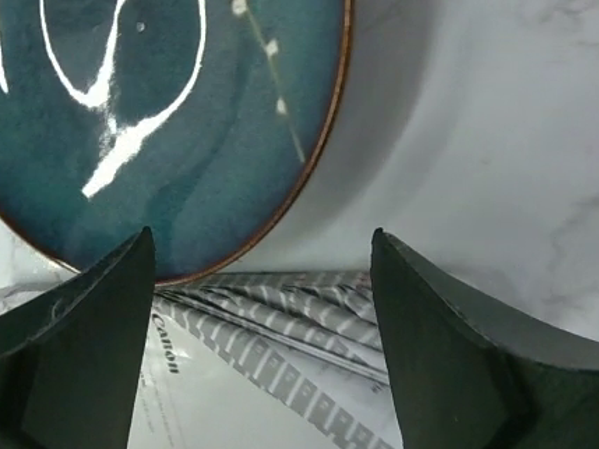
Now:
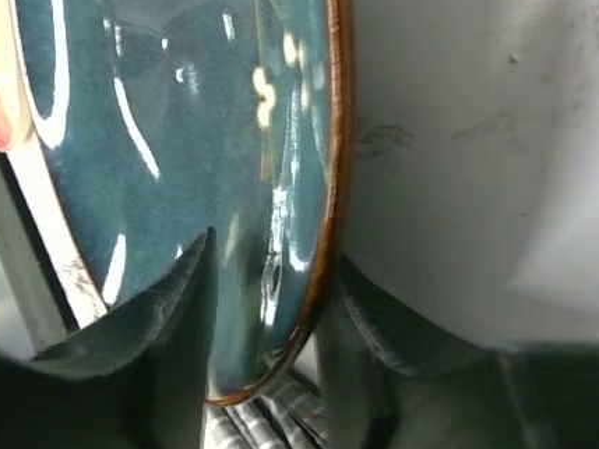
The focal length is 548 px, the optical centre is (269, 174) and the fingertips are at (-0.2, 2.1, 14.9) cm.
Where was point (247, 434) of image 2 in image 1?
[235, 317]
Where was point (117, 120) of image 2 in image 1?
[59, 106]
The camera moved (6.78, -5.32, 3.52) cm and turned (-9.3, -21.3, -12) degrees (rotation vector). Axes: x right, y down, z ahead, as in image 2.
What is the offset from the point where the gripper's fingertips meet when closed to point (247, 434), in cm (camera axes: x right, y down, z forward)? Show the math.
In image 1: (235, 317)
Lens distortion: small
Without the rotation = (235, 317) rotated by (9.3, 21.3, 12) degrees = (421, 240)
Disparity in y = 240 - 434 = -194 px
Pixels from centre = 240 - 174 = 66 px
Depth = (focal length · move down - pixels from centre · move ahead) / disparity = (548 · (-5.32) - 66 · 3.52) / (-194) = (-2915.36 - 232.32) / (-194) = -3147.68 / (-194) = 16.2 cm
Right of the camera = (x - centre x) · depth / focal length = (247 - 269) · 16.2 / 548 = -0.7 cm
Down from the camera = (y - centre y) · depth / focal length = (434 - 174) · 16.2 / 548 = 7.7 cm
From the fingertips = (right, down, depth) - fingertips = (-0.7, 7.7, 16.2) - (-0.2, 2.1, 14.9) = (-0.5, 5.6, 1.3) cm
Between the fingers? no
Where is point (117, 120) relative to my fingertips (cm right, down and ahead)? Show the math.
In image 1: (59, 106)
Lens distortion: small
Without the rotation = (59, 106) rotated by (9.3, 21.3, 12) degrees = (295, -1)
Disparity in x = 295 - 117 = 178 px
Pixels from centre = 295 - 269 = 26 px
Depth = (focal length · move right - pixels from centre · move ahead) / disparity = (548 · 6.78 - 26 · 3.52) / 178 = (3715.44 - 91.52) / 178 = 3623.92 / 178 = 20.4 cm
Right of the camera = (x - centre x) · depth / focal length = (117 - 269) · 20.4 / 548 = -5.7 cm
Down from the camera = (y - centre y) · depth / focal length = (120 - 174) · 20.4 / 548 = -2.0 cm
From the fingertips = (right, down, depth) - fingertips = (-5.7, -2.0, 20.4) - (-0.2, 2.1, 14.9) = (-5.5, -4.1, 5.5) cm
Between the fingers? no
